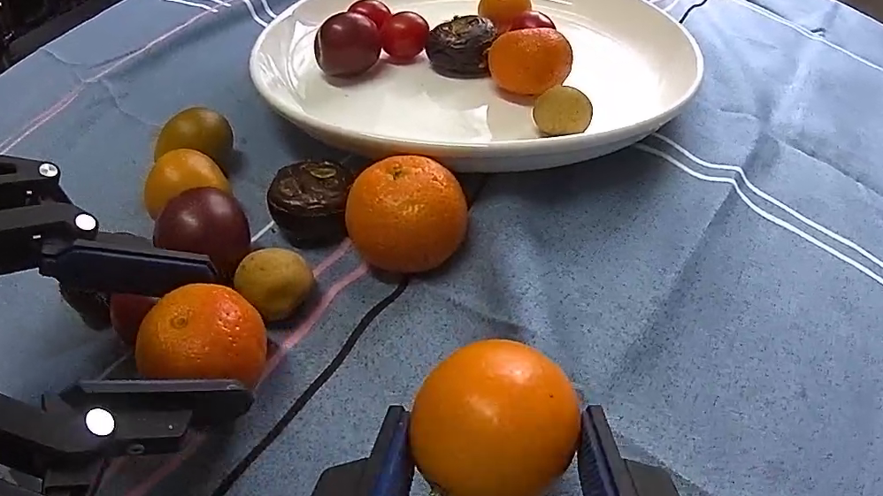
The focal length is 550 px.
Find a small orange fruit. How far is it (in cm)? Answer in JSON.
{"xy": [495, 422], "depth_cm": 10.6}
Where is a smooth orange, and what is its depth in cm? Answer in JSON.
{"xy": [201, 330], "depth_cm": 13.9}
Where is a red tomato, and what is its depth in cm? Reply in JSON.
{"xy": [403, 34], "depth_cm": 29.1}
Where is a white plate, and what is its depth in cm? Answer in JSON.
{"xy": [638, 66], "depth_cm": 30.4}
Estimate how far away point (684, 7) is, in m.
0.42
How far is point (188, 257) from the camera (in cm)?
15.6
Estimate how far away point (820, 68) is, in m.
0.36
